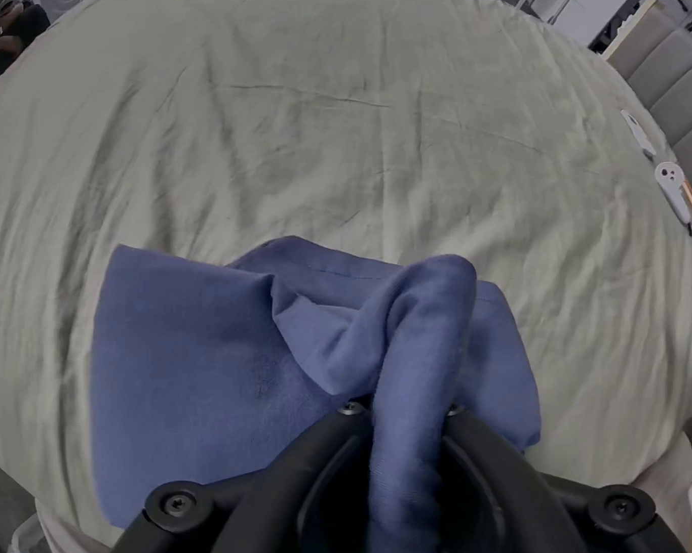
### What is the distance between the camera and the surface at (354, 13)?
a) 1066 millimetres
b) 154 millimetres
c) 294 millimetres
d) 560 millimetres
c

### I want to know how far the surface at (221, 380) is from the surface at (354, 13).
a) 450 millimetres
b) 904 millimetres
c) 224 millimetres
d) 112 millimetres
a

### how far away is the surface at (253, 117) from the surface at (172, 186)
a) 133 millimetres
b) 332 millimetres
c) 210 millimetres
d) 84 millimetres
d

